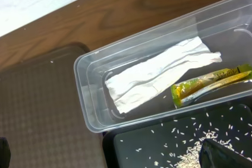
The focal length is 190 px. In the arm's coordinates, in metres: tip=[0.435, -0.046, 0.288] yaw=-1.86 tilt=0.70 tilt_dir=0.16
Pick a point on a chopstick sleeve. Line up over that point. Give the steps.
Chopstick sleeve: pixel (154, 76)
Going straight down, the gripper lands at: (156, 130)
Offset right in the image ≈ 0.003 m
Offset up in the image ≈ 0.101 m
Image right, in the arm's axes = (cos(yaw), sin(yaw)) = (cos(-1.86), sin(-1.86)) = (-0.285, -0.958)
Image up, in the arm's axes = (-sin(yaw), cos(yaw)) = (0.958, -0.285)
Move = offset right * image right + offset up * image up = 0.003 * (-0.285, -0.958) + 0.101 * (0.958, -0.285) = (0.096, -0.032) m
Target = tip + move = (0.435, -0.046) + (0.096, -0.032) = (0.531, -0.078) m
Distance to move = sqrt(0.096^2 + (-0.032)^2) = 0.101 m
Lined up before the move (within 0.02 m)? 0.101 >= 0.02, so no
